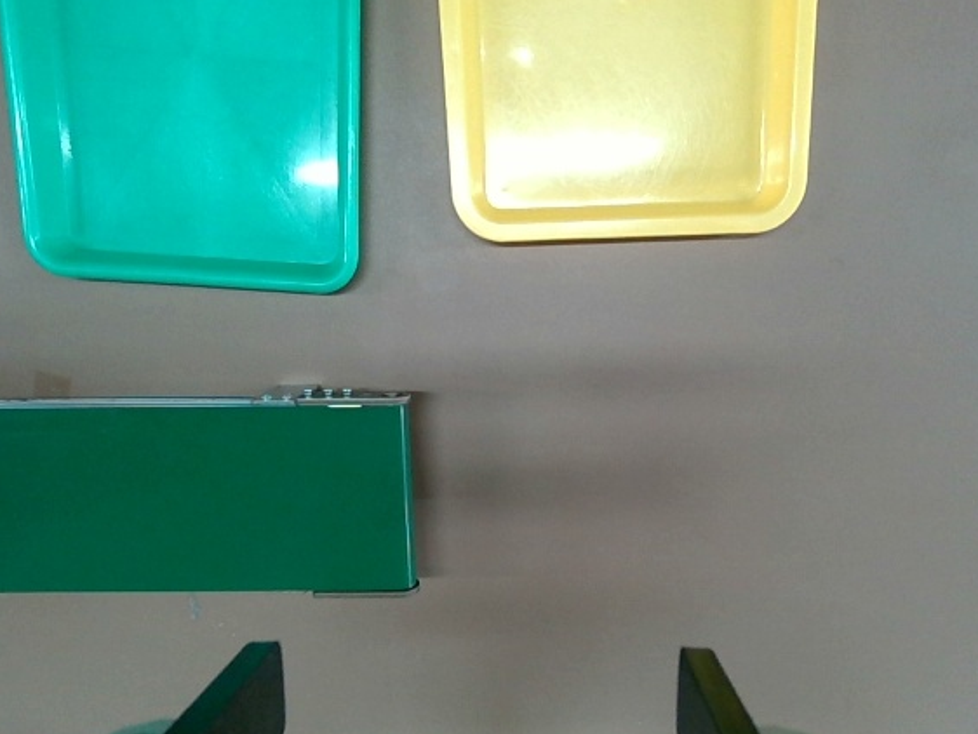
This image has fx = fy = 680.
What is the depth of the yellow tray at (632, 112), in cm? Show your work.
Actual size: about 26.7 cm
Edge pixels: (448, 120), (810, 120)
Apparent size = 810 - 448 = 362 px
Depth = focal length * actual size / apparent size = 680 * 26.7 / 362 = 50.2 cm
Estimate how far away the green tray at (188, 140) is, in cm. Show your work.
Actual size: about 25.4 cm
Edge pixels: (14, 146), (359, 146)
Apparent size = 359 - 14 = 345 px
Depth = focal length * actual size / apparent size = 680 * 25.4 / 345 = 50.1 cm
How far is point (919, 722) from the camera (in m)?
0.639
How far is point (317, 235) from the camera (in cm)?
53.0
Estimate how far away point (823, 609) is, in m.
0.610
